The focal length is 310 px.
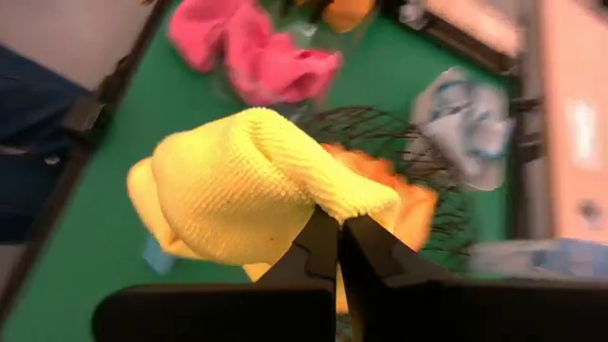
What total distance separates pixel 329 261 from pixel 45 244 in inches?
16.80

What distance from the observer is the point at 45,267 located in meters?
0.350

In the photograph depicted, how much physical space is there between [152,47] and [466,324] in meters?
0.529

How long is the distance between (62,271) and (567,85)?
3.538 feet

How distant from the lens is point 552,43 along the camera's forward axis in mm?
792

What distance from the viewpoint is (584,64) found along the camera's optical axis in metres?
0.822

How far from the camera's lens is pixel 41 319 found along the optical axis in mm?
338

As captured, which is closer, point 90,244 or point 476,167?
point 90,244

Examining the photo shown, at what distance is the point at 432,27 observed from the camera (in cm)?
66.3

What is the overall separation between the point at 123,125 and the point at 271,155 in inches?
15.34

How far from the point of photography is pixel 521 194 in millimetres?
636

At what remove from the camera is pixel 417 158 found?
48.2 cm

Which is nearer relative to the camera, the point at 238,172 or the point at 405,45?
the point at 238,172

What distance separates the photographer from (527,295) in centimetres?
3.4

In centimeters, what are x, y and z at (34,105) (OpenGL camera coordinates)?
(-44.9, 10.6, -51.2)

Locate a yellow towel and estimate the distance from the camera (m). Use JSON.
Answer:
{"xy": [237, 190], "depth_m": 0.113}

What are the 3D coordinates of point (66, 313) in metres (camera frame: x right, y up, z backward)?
(-0.268, -0.163, -0.347)

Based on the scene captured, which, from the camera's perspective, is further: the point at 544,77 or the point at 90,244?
the point at 544,77
